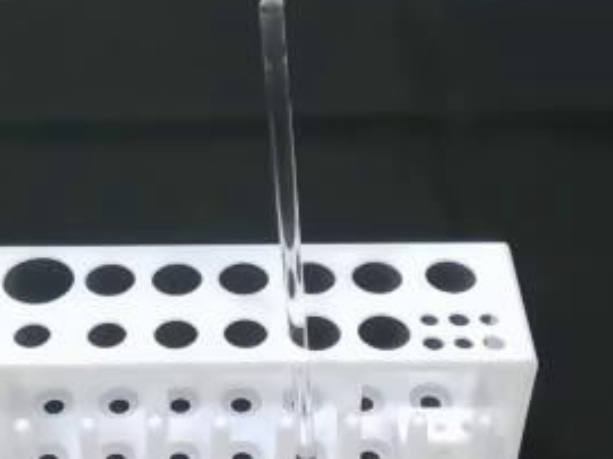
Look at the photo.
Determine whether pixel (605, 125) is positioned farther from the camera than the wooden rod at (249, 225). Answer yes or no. Not in view.
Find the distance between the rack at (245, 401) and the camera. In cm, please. 56.6 centimeters.
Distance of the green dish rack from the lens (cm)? No green dish rack in view.
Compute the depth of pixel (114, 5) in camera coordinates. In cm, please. 89.8 centimeters.
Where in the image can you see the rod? (283, 220)
